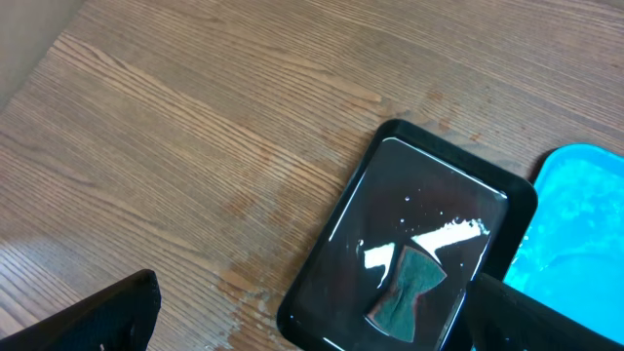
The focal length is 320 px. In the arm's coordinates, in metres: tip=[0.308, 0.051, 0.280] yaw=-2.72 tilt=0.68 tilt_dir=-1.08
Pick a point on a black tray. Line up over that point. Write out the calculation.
Black tray: at (317, 327)
Spot straight below the gripper: (324, 257)
Offset right in the picture ~ -0.007 m
Offset up in the picture ~ -0.077 m
Picture right, in the arm's axes = (cos(yaw), sin(yaw)) = (cos(-2.72), sin(-2.72)) = (-0.912, -0.409)
Picture up, in the arm's axes = (-sin(yaw), cos(yaw)) = (0.409, -0.912)
Move = offset right * picture right + offset up * picture up = -0.007 * (-0.912, -0.409) + (-0.077) * (0.409, -0.912) = (-0.025, 0.073) m
Goal = tip + move = (0.308, 0.051) + (-0.025, 0.073) = (0.283, 0.124) m
Distance to move = sqrt((-0.025)**2 + 0.073**2) = 0.077 m
Lined up before the move (within 0.02 m)? 0.077 >= 0.02, so no
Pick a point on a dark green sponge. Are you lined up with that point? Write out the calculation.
Dark green sponge: at (419, 273)
Spot straight below the gripper: (324, 257)
Offset right in the picture ~ 0.110 m
Offset up in the picture ~ -0.016 m
Picture right, in the arm's axes = (cos(yaw), sin(yaw)) = (cos(-2.72), sin(-2.72)) = (-0.912, -0.409)
Picture up, in the arm's axes = (-sin(yaw), cos(yaw)) = (0.409, -0.912)
Move = offset right * picture right + offset up * picture up = 0.110 * (-0.912, -0.409) + (-0.016) * (0.409, -0.912) = (-0.107, -0.030) m
Goal = tip + move = (0.308, 0.051) + (-0.107, -0.030) = (0.201, 0.021) m
Distance to move = sqrt((-0.107)**2 + (-0.030)**2) = 0.111 m
Lined up (within 0.02 m)? 0.111 >= 0.02, so no
